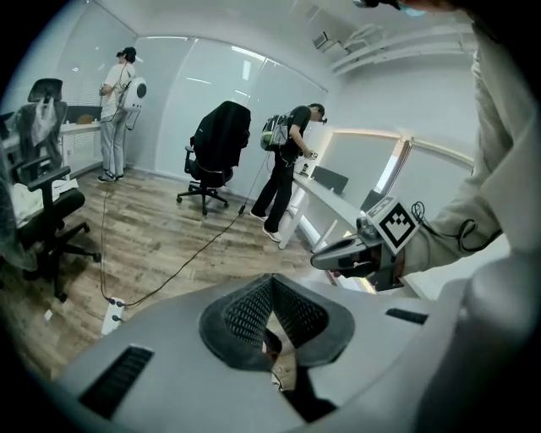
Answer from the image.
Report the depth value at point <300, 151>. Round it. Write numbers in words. one hundred thirty-three centimetres
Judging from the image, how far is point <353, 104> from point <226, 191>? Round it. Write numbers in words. two hundred fifty-four centimetres
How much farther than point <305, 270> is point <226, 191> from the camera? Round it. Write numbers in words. ninety-three centimetres
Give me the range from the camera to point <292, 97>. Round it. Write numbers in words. one hundred sixty-two centimetres
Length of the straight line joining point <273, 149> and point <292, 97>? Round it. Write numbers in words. one hundred nineteen centimetres
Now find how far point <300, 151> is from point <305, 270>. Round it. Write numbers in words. one hundred twenty-nine centimetres
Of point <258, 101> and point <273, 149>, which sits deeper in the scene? point <258, 101>
